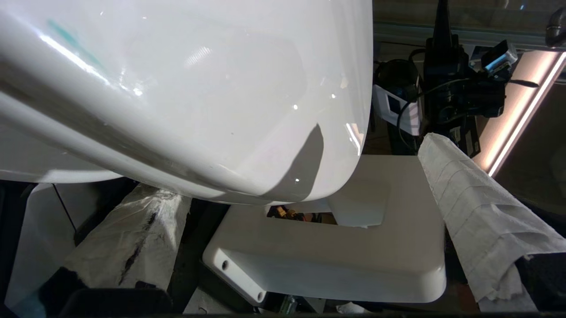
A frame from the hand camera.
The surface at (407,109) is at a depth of 55.5 cm.
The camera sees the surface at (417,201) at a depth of 30.1 cm.
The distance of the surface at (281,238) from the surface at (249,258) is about 4.4 cm.
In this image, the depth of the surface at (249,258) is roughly 33.2 cm.
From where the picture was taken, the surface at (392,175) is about 33.3 cm away.
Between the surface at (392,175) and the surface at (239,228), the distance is 19.0 cm.
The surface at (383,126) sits 60.7 cm from the camera.
